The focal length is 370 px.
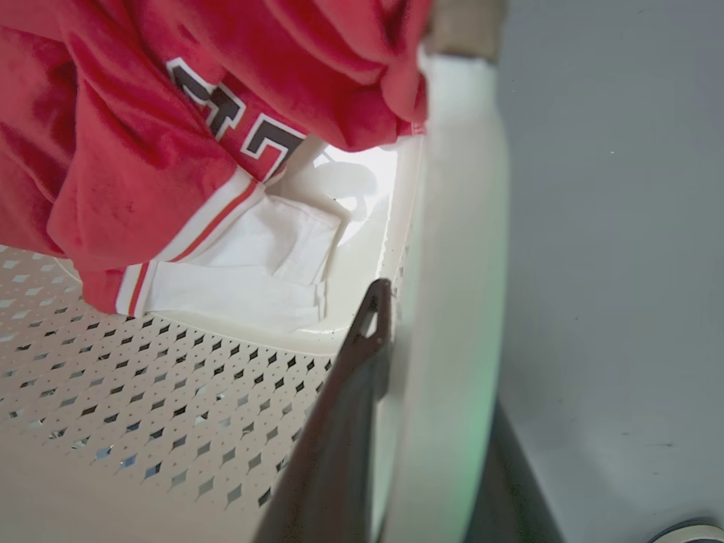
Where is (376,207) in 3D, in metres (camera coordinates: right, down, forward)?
(0.009, -0.041, 0.238)

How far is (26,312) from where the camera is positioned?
0.900ft

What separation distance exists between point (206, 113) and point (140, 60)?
35mm

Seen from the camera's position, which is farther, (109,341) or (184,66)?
(109,341)

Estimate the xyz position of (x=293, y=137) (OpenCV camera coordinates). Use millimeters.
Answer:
(-38, -75, 211)

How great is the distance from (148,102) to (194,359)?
16.3 cm

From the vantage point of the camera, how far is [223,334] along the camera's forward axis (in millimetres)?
286

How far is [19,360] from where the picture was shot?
251 millimetres

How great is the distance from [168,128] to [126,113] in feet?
0.063

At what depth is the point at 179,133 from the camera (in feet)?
0.660

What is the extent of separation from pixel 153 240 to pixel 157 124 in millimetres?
72

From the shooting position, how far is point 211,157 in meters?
0.210

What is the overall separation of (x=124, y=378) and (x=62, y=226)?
3.98 inches

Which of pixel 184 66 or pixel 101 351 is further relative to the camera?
pixel 101 351

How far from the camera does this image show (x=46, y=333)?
270mm

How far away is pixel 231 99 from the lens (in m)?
0.200

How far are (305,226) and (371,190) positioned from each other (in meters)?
0.049

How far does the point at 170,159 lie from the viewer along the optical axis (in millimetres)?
206

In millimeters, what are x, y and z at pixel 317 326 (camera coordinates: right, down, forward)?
(-32, 40, 278)

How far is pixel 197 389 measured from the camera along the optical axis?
25.2cm
